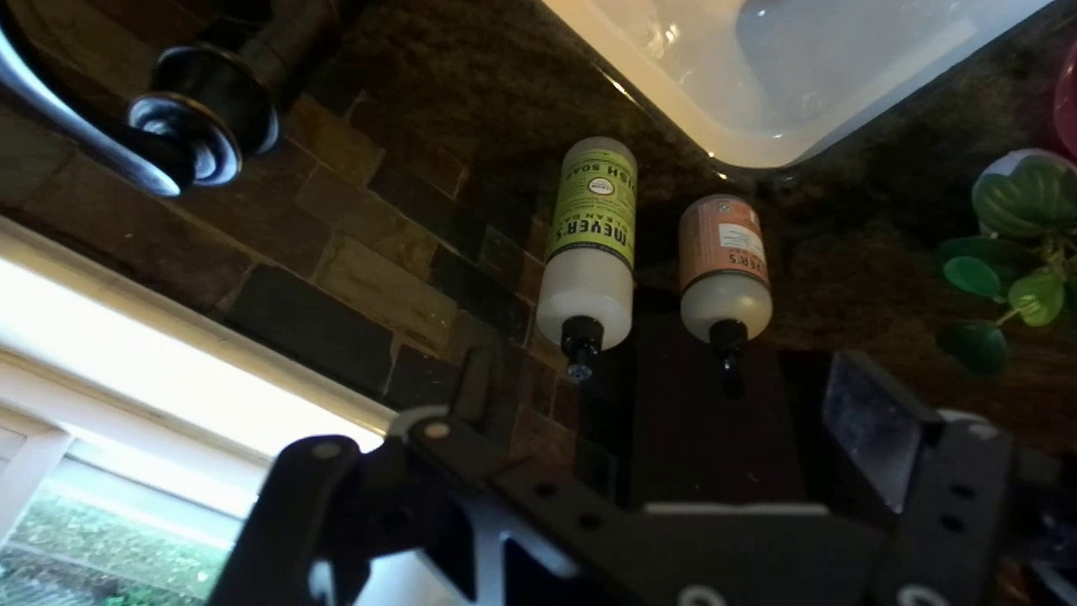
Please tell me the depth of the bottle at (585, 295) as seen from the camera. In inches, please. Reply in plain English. The distance from the camera to the bottle at (585, 295) is 15.1in.
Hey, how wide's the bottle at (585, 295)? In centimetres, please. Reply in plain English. Width-wise, the bottle at (585, 295) comes in at 5.8cm.
